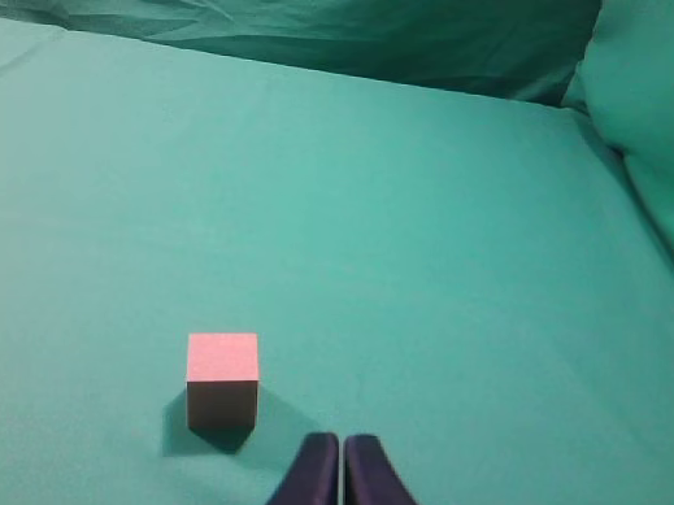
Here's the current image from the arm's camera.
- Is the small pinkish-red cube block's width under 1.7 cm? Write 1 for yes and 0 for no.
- 0
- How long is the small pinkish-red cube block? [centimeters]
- Approximately 4.1 cm
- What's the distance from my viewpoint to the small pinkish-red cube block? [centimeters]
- Approximately 26.2 cm
